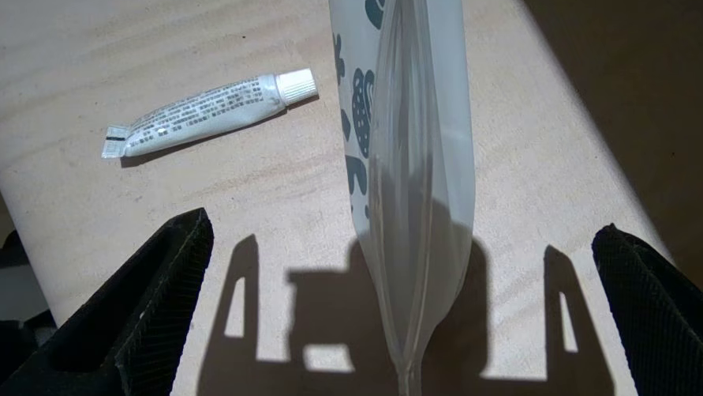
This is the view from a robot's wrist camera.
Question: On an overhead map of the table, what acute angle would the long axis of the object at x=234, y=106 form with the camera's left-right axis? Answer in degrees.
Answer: around 14°

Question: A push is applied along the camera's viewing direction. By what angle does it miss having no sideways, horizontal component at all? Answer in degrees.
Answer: around 13°

